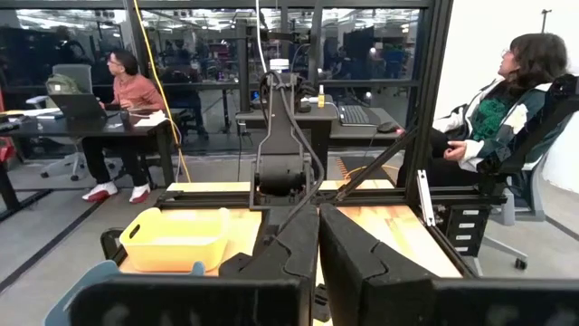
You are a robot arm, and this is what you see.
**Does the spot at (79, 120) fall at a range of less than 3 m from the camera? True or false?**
true

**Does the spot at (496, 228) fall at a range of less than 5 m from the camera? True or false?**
true

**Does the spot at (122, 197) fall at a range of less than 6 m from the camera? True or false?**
true

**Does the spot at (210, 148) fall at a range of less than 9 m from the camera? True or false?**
true

